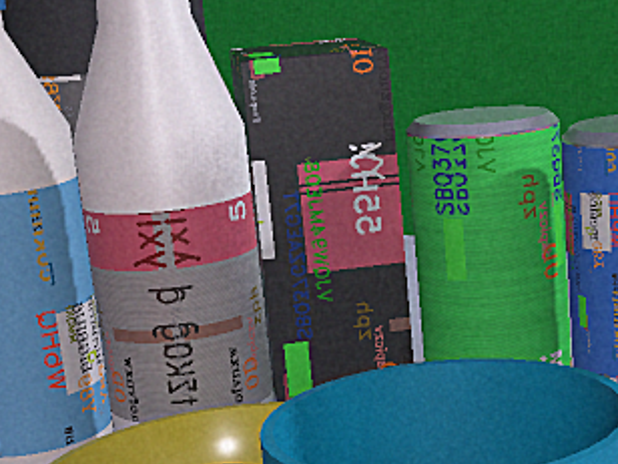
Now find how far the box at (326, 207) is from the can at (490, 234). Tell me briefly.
About 7.6 centimetres, straight-line.
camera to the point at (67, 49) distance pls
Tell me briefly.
Close to 56.7 centimetres.
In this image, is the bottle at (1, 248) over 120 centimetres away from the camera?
no
